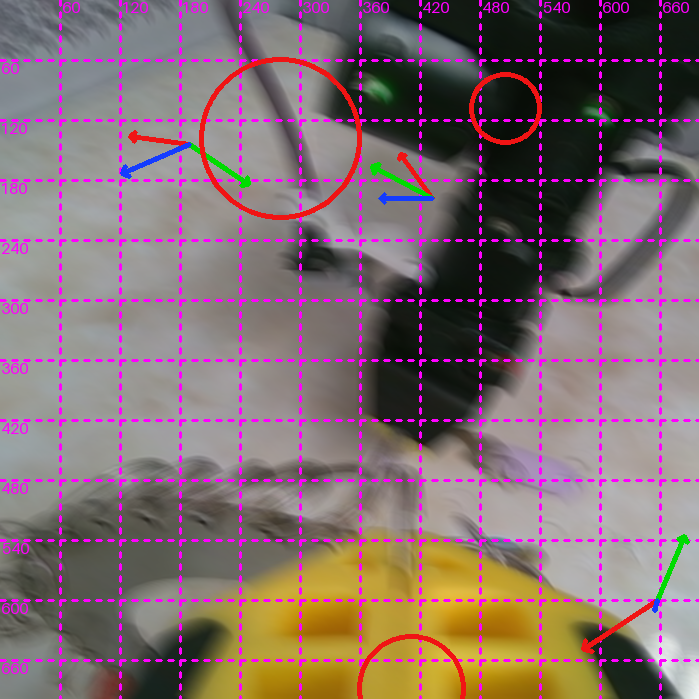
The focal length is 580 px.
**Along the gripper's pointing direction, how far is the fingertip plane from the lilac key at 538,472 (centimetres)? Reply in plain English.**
Measured along the approach axis, the fingertips are short of the lilac key at 538,472 by 19.9 cm.

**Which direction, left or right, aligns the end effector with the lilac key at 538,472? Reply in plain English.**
With respect to the fingers, the lilac key at 538,472 is located on the right.

